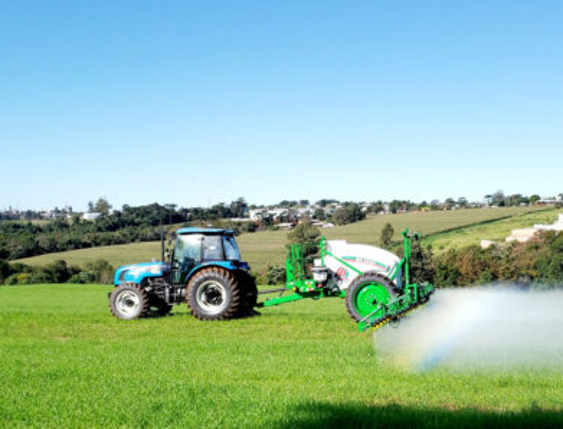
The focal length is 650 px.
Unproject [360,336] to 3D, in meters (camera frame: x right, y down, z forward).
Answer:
(1.73, 2.66, 13.94)

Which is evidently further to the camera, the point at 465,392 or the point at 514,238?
the point at 514,238

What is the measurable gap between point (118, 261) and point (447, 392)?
57533 mm

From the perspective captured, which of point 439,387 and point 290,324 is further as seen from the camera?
point 290,324

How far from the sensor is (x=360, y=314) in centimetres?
1579

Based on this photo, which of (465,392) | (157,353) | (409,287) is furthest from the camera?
(409,287)

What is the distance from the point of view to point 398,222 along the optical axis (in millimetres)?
74521

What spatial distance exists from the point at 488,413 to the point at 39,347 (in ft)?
30.9

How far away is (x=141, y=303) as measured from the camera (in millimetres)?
18895

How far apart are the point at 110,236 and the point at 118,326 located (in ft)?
195

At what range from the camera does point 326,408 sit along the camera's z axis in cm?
632

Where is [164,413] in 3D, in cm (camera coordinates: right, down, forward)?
(-115, 197, 640)

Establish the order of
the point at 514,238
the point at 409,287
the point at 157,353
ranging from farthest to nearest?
the point at 514,238, the point at 409,287, the point at 157,353

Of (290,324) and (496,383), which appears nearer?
(496,383)

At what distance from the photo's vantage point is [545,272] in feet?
168

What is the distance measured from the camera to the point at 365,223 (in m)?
61.1

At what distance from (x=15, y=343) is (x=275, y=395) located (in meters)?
8.15

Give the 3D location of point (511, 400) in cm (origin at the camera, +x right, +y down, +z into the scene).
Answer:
(245, 199, 665)

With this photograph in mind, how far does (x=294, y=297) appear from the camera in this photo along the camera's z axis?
1739 centimetres

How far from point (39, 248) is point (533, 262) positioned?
51.7 metres

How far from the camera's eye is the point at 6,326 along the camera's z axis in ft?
60.5

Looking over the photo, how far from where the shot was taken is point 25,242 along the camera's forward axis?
2899 inches

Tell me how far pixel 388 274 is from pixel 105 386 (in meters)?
8.98
